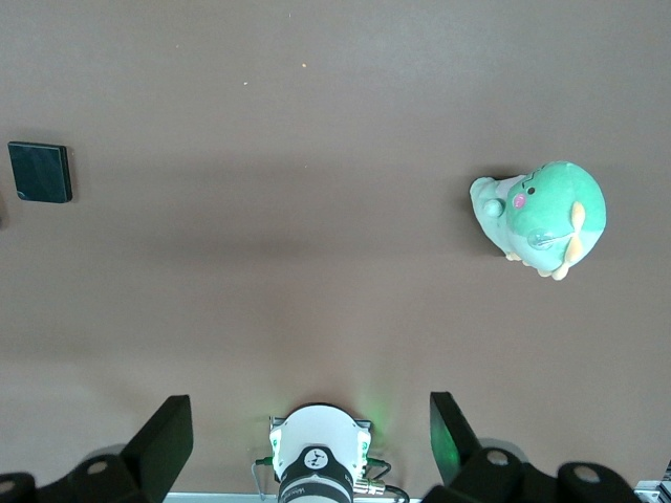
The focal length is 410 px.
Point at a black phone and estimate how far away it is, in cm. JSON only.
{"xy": [40, 168], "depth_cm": 57.6}
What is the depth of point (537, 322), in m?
0.675
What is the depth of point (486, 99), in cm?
55.0
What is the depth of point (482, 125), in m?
0.563
